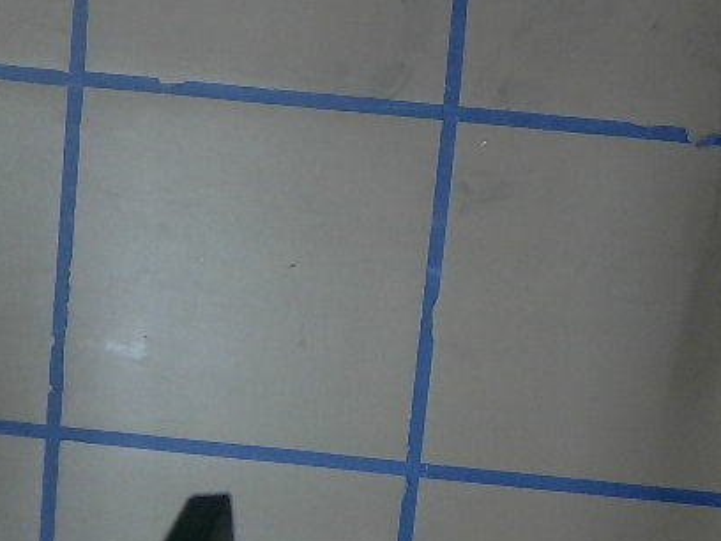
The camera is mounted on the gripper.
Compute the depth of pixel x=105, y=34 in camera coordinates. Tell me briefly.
In this image, the depth of pixel x=105, y=34 is roughly 53.1 cm.

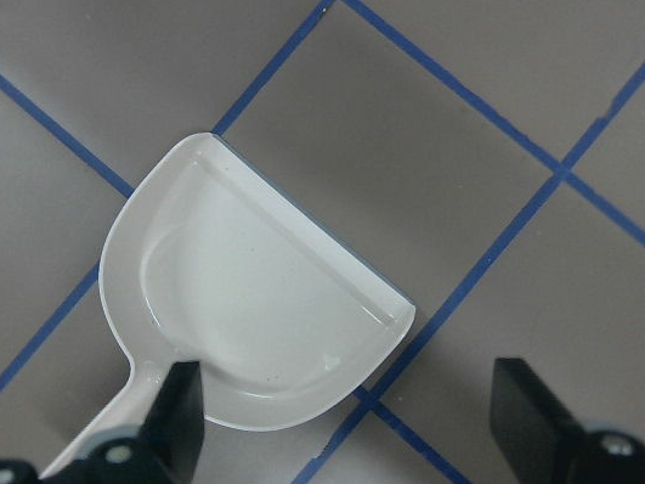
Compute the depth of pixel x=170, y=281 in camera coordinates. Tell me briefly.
In this image, the depth of pixel x=170, y=281 is roughly 43.9 cm.

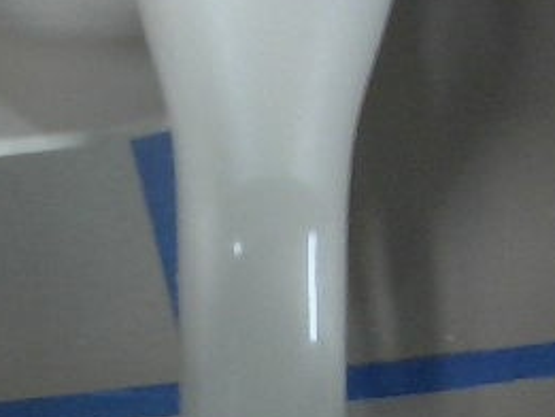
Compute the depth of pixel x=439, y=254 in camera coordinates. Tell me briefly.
In this image, the depth of pixel x=439, y=254 is roughly 21.1 cm.

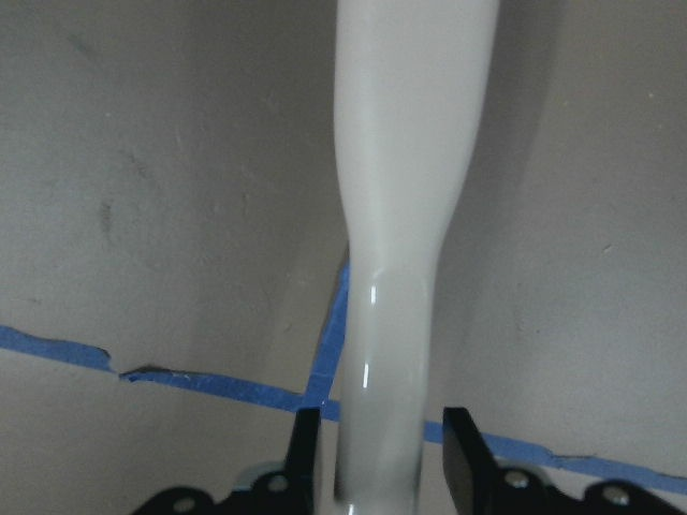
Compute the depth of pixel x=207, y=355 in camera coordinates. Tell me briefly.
In this image, the depth of pixel x=207, y=355 is roughly 19.9 cm.

